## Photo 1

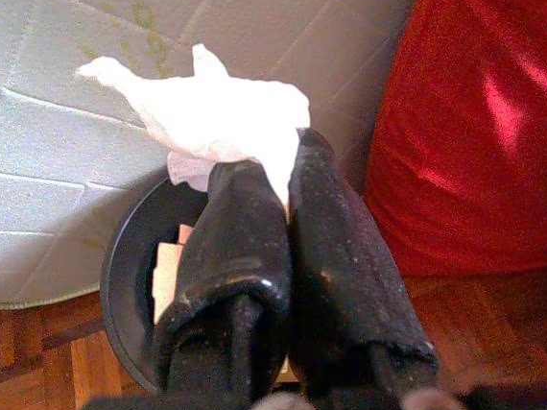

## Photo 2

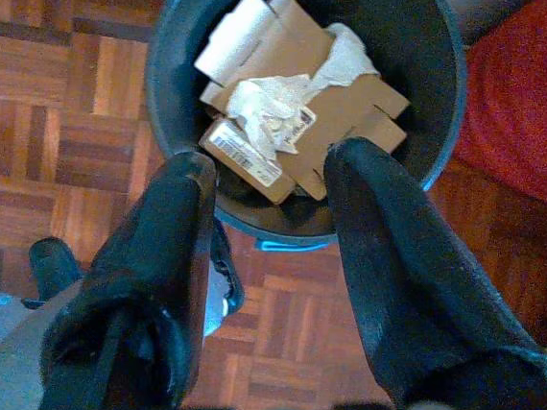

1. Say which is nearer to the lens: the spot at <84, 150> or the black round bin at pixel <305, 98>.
the black round bin at pixel <305, 98>
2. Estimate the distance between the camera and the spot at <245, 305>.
28 in
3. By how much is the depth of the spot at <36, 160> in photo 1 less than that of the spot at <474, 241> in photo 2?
14 in
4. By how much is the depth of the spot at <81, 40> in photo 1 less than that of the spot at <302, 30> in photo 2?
8 in
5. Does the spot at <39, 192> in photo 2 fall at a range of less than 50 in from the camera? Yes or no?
yes
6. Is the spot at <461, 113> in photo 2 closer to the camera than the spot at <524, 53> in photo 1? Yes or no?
no
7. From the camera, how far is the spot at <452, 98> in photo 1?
14 in
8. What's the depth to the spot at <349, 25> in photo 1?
15 in
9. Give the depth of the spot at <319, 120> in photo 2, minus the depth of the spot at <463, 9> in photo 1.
9 in
